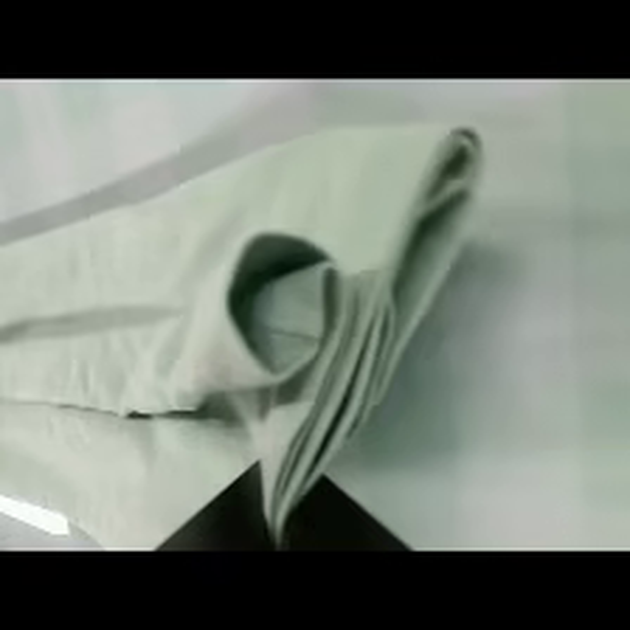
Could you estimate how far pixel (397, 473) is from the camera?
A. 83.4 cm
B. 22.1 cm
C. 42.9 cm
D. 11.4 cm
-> B. 22.1 cm
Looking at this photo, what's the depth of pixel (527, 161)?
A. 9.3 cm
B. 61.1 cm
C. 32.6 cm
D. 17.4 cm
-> D. 17.4 cm
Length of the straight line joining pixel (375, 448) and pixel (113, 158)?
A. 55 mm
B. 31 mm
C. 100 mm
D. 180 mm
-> D. 180 mm
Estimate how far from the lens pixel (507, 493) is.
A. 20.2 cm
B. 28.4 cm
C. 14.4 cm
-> A. 20.2 cm
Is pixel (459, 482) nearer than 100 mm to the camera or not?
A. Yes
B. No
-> B. No
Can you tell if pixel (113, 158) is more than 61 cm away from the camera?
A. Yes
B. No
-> B. No
